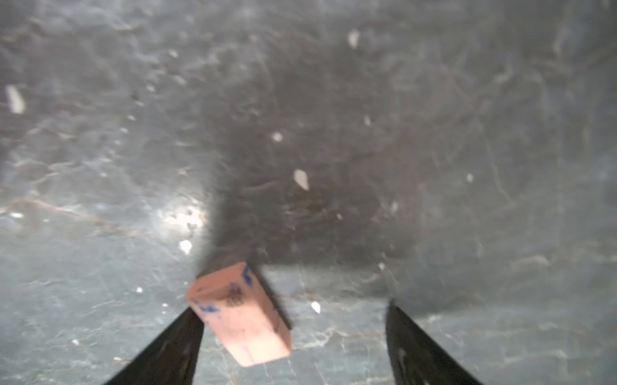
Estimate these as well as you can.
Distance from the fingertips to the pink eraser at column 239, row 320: 0.025 m.
